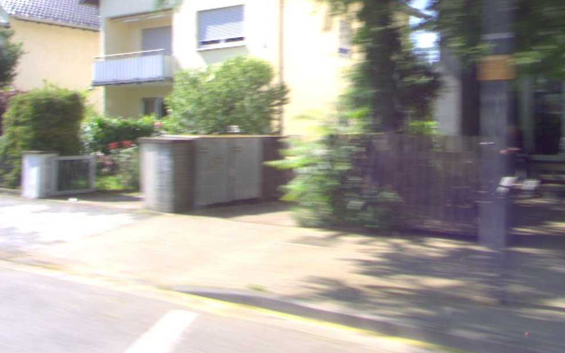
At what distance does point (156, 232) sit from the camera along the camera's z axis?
8751 millimetres

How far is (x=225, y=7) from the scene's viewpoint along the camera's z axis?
64.6ft

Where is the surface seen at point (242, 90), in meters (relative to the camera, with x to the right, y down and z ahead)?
(-1.28, -2.76, 19.04)

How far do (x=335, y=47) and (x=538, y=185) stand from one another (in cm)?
1210

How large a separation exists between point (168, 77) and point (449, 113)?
1252 cm

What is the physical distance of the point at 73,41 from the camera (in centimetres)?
3098

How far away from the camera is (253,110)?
16.6 m

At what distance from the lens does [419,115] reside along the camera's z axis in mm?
9436

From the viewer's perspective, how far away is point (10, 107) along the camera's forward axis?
13.9m

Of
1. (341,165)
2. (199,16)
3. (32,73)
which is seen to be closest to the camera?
(341,165)

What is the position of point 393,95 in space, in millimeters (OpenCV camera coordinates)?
(1574, -1095, 7824)

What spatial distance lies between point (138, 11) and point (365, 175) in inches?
684

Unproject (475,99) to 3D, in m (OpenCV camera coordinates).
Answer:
(4.31, -1.64, 12.20)

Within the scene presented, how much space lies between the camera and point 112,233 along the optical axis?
8862 millimetres

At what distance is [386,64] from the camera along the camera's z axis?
770cm

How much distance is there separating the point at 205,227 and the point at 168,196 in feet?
5.27

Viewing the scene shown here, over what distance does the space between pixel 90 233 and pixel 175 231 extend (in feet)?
4.24

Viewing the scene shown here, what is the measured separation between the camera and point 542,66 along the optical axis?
5989 mm

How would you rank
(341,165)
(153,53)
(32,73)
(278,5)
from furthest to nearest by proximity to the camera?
(32,73) > (153,53) > (278,5) > (341,165)

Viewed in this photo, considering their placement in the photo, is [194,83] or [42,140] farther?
[194,83]

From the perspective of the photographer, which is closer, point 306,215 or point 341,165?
point 341,165

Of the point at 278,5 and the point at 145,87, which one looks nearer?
the point at 278,5

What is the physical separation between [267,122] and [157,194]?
8.84 metres
